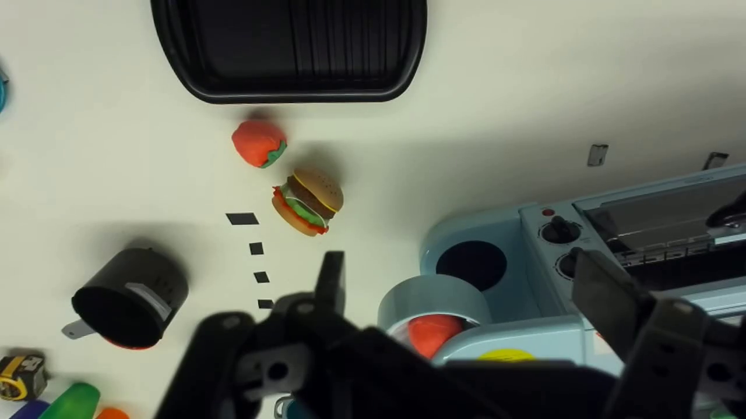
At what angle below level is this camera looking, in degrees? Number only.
58
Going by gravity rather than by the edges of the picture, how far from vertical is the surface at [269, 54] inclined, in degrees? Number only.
88
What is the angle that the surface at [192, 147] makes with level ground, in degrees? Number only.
0
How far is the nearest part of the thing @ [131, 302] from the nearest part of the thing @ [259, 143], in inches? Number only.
8.7
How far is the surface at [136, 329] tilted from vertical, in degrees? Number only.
86
